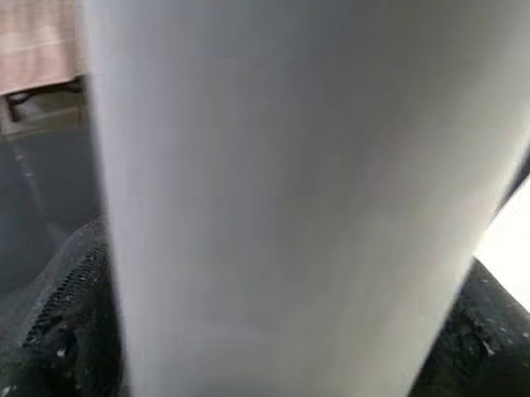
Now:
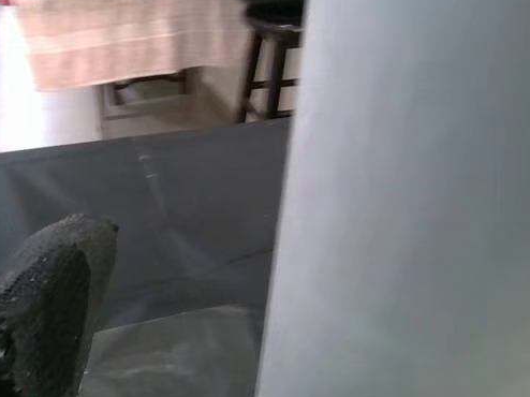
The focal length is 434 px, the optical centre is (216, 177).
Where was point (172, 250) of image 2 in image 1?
[49, 243]
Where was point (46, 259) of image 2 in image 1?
on the gripper
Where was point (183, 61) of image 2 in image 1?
[76, 68]
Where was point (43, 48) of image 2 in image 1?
out of view
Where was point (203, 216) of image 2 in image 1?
[82, 207]
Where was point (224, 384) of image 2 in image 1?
hidden
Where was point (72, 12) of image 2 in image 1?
out of view
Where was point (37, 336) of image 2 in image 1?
on the gripper
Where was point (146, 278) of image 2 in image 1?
[20, 273]
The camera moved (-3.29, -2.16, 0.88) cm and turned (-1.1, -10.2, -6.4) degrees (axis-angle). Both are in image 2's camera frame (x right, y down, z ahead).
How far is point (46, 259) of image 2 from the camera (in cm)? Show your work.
Same point in image 1: it moves with the camera, so can't triangulate
Depth ≈ 6.9 cm
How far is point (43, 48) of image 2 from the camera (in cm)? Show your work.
Same point in image 1: out of view, so can't triangulate
Depth ≈ 84.7 cm
